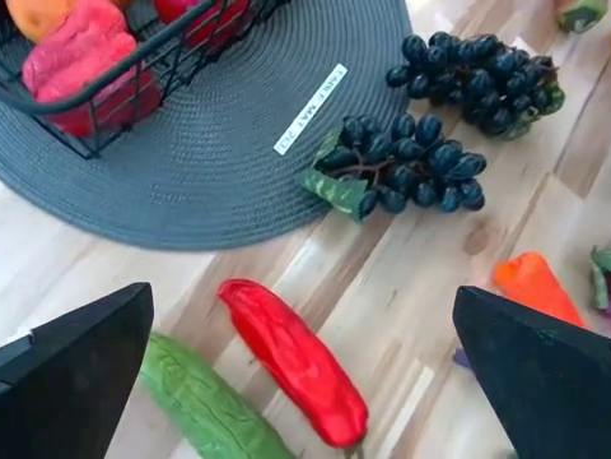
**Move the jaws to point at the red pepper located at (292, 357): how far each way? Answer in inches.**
0.0 inches to the left and 4.0 inches down.

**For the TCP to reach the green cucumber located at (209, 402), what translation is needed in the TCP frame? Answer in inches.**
1.9 inches to the left, 4.4 inches down and 3.5 inches forward.

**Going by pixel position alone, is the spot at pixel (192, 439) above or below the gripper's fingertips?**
Below.

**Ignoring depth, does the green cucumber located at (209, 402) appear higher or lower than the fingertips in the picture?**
Lower.

